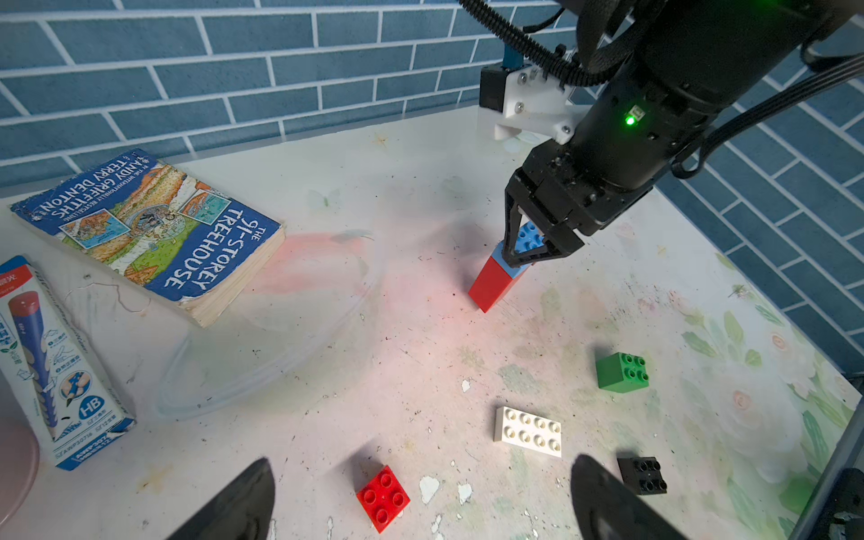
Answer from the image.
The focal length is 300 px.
| gap fingertips the red plastic column at (491,284) (centimetres) | 25.6 |
